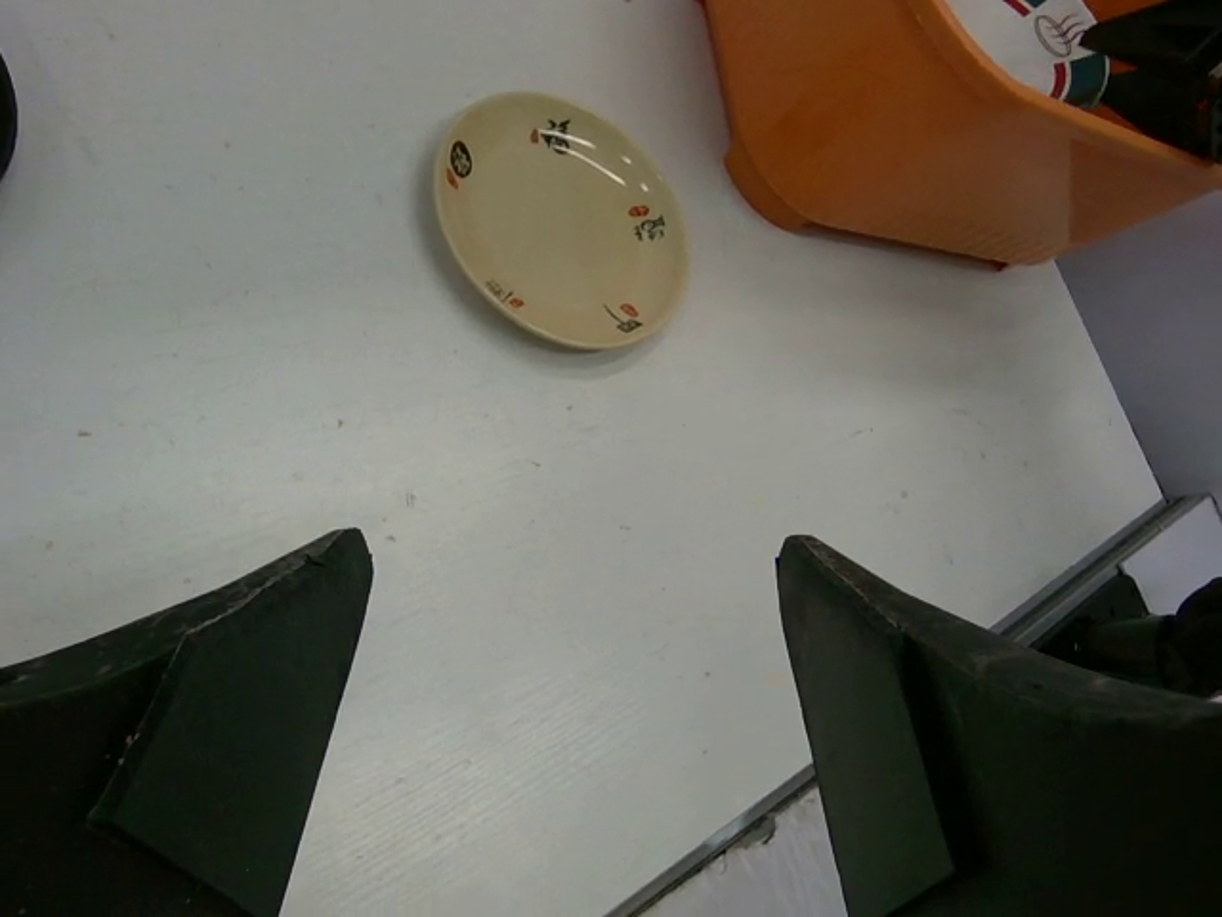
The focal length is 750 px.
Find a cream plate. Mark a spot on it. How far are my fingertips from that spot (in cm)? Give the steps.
Where the fingertips would meet: pixel (569, 550), depth ≈ 14.9 cm
Cream plate: pixel (560, 220), depth ≈ 41.3 cm
Ahead = object depth − fingertip depth = 41.3 − 14.9 = 26.4 cm
Right of the fingertips ≈ -1.4 cm
Down from the fingertips ≈ -15.2 cm
Distance = √(ahead² + right² + down²) = √(26.4² + (-1.4)² + (-15.2)²) = 30.5 cm
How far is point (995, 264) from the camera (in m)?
0.624
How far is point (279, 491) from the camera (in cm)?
31.0
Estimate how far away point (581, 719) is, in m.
0.348
